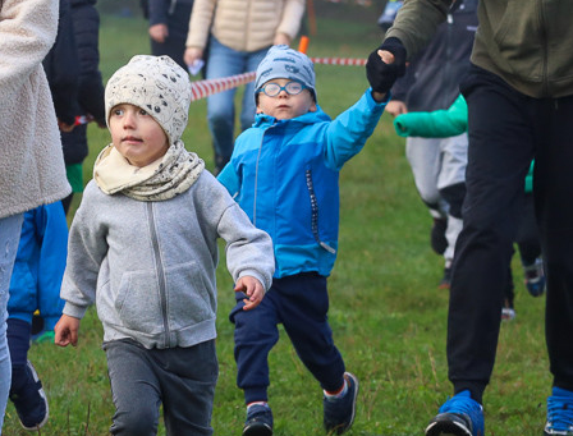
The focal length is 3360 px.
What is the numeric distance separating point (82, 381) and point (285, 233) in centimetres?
214

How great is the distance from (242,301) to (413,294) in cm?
1100

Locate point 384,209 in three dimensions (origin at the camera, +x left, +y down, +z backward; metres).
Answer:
(-0.81, -0.07, -27.81)

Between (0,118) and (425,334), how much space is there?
343 inches

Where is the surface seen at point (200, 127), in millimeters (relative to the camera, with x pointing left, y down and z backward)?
(1032, -1086, -40203)

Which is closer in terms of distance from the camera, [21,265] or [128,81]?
[128,81]

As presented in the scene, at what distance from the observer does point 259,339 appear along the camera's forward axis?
43.2ft

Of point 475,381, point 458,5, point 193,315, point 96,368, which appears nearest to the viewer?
point 193,315

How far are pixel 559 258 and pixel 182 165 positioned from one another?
3520mm

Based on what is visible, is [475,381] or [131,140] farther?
[475,381]

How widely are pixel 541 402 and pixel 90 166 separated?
1671 centimetres

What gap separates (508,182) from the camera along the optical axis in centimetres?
1259

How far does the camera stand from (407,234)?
2565 centimetres

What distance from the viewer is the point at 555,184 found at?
12.7 m

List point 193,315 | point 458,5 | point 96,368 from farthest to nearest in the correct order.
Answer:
point 458,5 → point 96,368 → point 193,315

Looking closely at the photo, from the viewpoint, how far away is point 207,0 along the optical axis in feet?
83.0

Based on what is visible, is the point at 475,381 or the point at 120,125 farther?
the point at 475,381

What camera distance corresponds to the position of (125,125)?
9.59 m

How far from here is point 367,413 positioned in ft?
47.1

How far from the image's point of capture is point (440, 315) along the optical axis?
19500mm

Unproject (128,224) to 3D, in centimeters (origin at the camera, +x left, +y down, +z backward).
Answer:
(45, 2, -952)

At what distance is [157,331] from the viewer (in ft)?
30.6

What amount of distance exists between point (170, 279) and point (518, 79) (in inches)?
138
